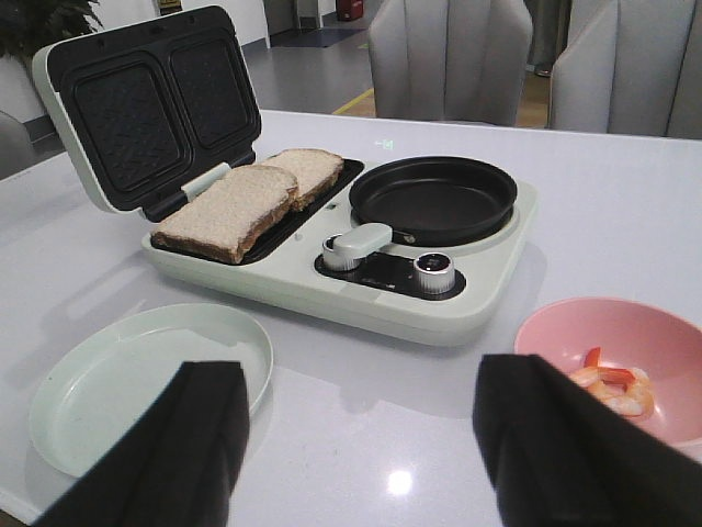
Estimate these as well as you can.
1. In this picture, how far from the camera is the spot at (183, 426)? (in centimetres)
Somewhere near 8.8 centimetres.
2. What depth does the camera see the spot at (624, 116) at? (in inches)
Roughly 46.7 inches.
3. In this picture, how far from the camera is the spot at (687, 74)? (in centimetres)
Approximately 112.2 centimetres.
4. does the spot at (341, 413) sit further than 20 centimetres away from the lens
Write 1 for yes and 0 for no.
1
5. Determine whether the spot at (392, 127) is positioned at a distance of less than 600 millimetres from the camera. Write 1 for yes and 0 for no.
0
